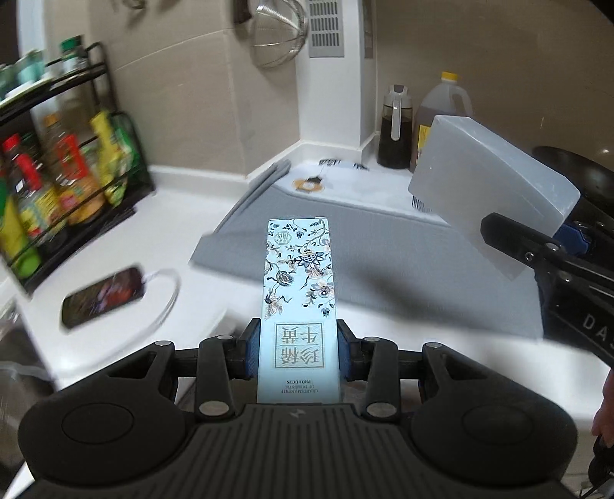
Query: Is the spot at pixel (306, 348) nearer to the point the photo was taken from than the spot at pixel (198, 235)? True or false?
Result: True
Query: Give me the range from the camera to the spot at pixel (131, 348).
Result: Around 30.9 centimetres
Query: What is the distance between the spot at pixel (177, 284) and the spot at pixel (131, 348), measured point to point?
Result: Around 11.6 centimetres
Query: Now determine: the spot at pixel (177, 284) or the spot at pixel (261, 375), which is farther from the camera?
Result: The spot at pixel (177, 284)
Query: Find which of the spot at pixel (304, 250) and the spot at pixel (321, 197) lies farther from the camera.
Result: The spot at pixel (321, 197)
